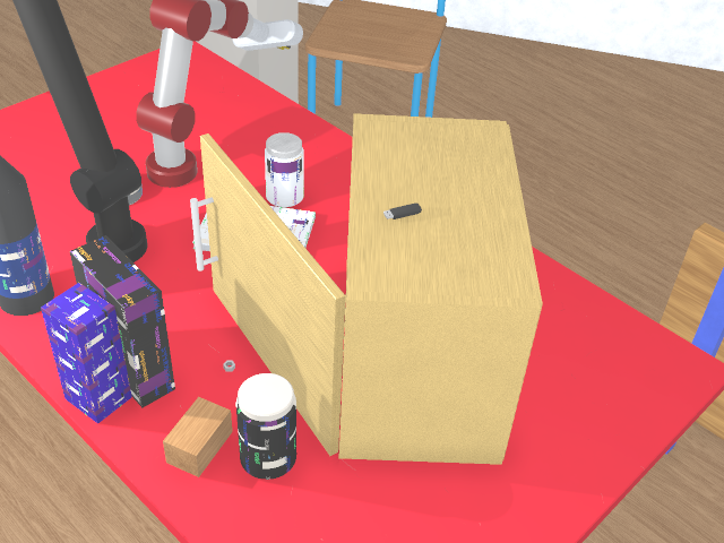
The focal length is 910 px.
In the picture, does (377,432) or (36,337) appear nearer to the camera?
(377,432)

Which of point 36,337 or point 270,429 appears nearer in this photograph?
point 270,429

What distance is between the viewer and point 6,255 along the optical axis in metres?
1.414

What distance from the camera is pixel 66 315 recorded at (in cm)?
123.9

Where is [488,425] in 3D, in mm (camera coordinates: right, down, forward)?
(175, 214, 1266)

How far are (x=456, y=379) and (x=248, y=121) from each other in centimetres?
95.7

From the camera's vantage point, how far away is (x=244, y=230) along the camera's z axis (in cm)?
131.6

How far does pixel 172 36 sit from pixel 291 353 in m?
0.666

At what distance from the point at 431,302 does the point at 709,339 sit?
52.88 inches

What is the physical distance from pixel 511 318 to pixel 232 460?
0.466 meters

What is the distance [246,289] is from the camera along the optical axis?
1403 mm

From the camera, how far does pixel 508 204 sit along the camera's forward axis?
1.262 meters

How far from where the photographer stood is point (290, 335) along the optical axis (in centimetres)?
129.7

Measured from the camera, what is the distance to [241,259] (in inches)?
54.10

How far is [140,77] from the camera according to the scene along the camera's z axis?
6.781 ft

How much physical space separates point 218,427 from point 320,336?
22.4cm

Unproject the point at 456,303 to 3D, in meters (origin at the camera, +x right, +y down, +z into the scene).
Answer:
(0.115, 0.039, 1.110)

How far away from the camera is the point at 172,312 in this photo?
60.00 inches

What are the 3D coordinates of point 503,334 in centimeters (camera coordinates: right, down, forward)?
(17.8, 7.9, 114.3)

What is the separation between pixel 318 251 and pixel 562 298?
1.449 feet
